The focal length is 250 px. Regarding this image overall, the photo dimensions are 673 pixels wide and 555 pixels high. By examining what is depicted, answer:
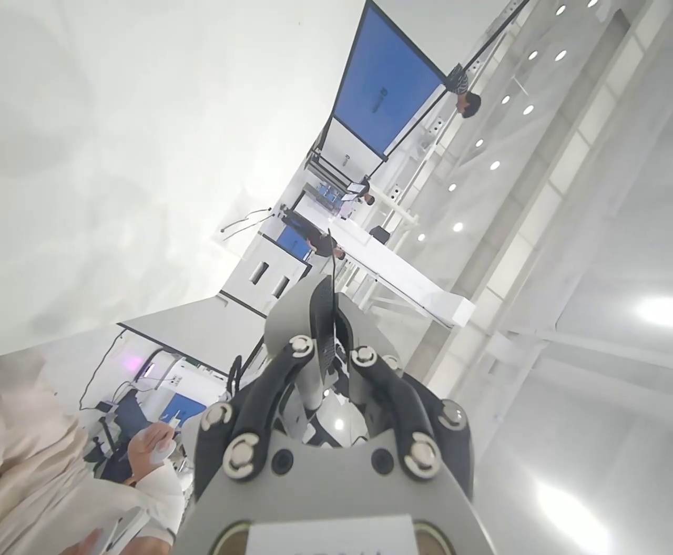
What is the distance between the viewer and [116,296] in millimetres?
221

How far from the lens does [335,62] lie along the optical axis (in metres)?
0.41

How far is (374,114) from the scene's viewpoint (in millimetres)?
2564

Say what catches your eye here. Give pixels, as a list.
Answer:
- thin black zip tie [333, 252]

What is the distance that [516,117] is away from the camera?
478.4 cm

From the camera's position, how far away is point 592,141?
141.55 inches

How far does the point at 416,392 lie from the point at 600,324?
4.27 m

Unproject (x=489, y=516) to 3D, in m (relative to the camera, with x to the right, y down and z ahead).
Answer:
(1.914, 2.732, 2.790)

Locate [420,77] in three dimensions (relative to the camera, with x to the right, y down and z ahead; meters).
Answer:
(0.761, -1.861, 2.021)

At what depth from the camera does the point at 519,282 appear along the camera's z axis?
12.699 feet

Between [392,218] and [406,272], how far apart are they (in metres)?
2.08

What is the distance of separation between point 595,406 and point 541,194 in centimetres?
309.7

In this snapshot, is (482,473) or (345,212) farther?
(345,212)

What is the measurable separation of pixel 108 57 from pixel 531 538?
13.824 ft

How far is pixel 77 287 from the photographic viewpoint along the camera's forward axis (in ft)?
0.54

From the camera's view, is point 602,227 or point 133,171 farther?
point 602,227

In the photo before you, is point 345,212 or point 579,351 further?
point 345,212

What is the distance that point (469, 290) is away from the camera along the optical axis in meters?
4.55
